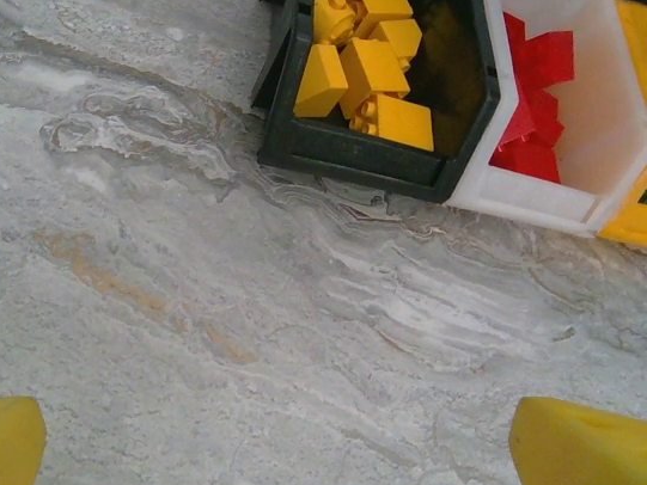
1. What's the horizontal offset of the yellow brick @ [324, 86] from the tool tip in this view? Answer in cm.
Right by 2.8 cm.
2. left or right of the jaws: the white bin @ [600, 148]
Right.
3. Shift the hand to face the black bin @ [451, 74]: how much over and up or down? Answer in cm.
Right by 10.7 cm, up by 4.5 cm.
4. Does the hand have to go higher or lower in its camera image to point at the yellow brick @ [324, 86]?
Up.
